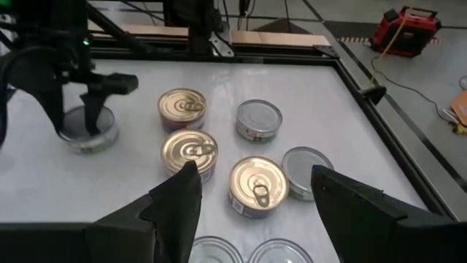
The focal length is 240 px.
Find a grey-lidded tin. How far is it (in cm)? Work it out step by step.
Position in the image: (258, 123)
Opposite edges: (236, 118), (281, 123)
Size in pixels = √((281 − 236)² + (123 − 118)²) = 45 px
Physical size ≈ 8.3 cm
Distance = focal length × physical size ÷ size in pixels = 240 × 8.3 ÷ 45 = 44.3 cm
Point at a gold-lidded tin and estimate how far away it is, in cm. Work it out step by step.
Position in the image: (258, 189)
Opposite edges: (234, 208), (277, 165)
Size in pixels = √((277 − 234)² + (208 − 165)²) = 61 px
Physical size ≈ 8.9 cm
Distance = focal length × physical size ÷ size in pixels = 240 × 8.9 ÷ 61 = 35.0 cm
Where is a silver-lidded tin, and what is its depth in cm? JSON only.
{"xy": [85, 143], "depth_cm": 36.0}
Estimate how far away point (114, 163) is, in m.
0.38
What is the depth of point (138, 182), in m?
0.36
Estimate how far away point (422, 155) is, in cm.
162.0
